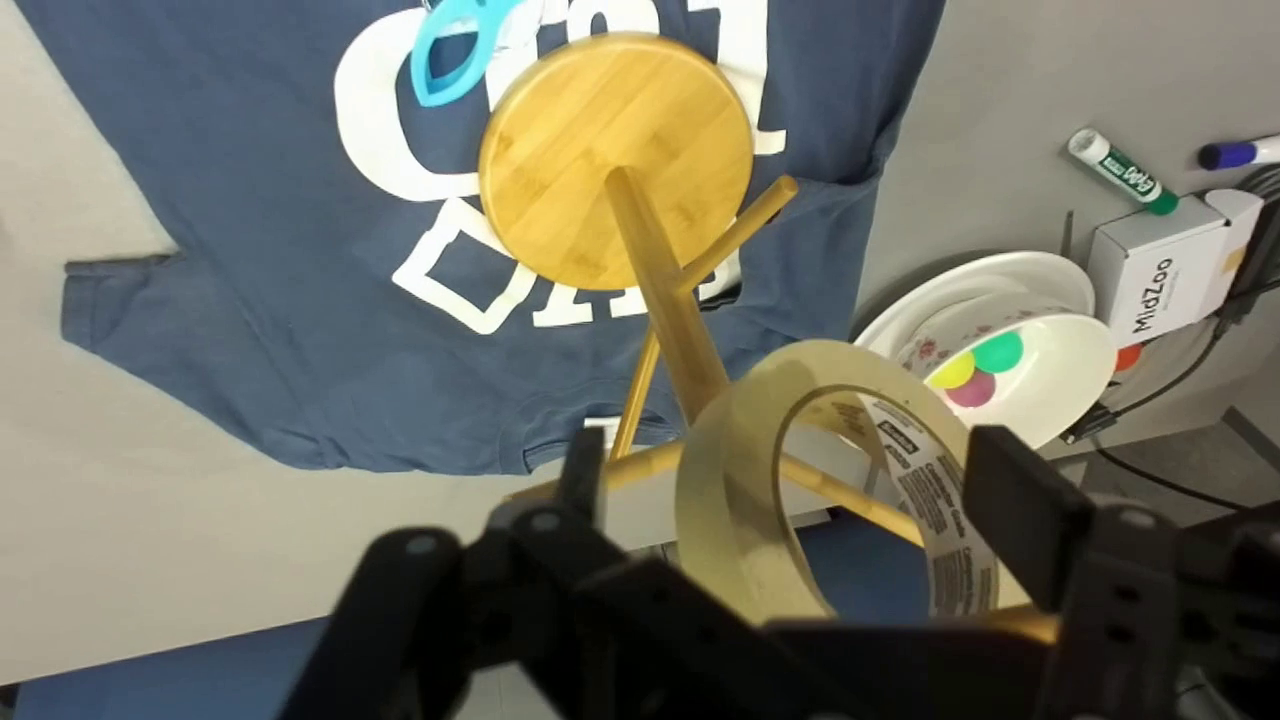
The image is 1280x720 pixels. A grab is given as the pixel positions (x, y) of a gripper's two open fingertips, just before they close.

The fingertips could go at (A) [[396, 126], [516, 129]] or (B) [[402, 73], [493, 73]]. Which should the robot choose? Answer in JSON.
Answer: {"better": "B", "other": "misses"}

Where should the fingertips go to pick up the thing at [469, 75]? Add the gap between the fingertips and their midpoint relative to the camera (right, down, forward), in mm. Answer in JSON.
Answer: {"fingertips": [[388, 60], [502, 77]], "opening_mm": 55, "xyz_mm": [-98, -145, 366]}

